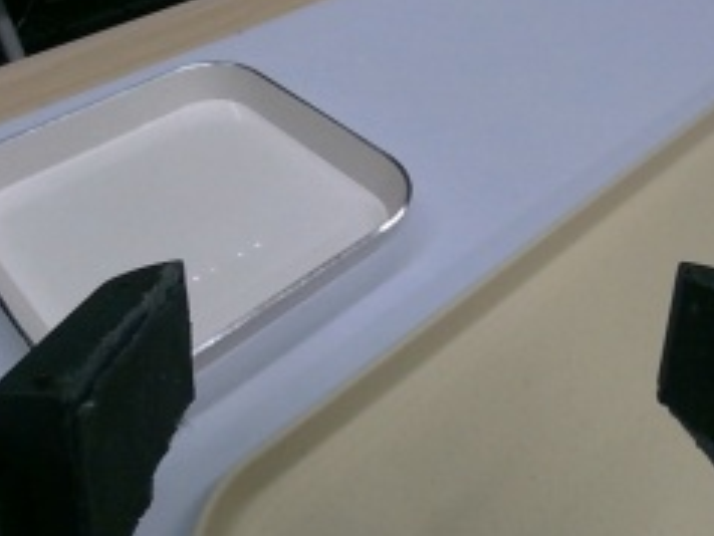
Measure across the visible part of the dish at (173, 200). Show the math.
Physical size ≈ 15.8 cm
Edge pixels: (10, 314), (311, 109)
Size in the image = √((311 - 10)² + (314 - 109)²) = 364 px
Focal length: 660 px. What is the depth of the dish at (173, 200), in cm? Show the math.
Distance from the camera = focal length × physical size / size in the image = 660 × 15.8 / 364 = 28.6 cm
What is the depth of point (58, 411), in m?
0.06
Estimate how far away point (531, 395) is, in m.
0.22
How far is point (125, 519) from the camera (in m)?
0.07
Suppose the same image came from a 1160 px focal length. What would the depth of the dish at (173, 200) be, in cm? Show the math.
Distance from the camera = focal length × physical size / size in the image = 1160 × 15.8 / 364 = 50.4 cm
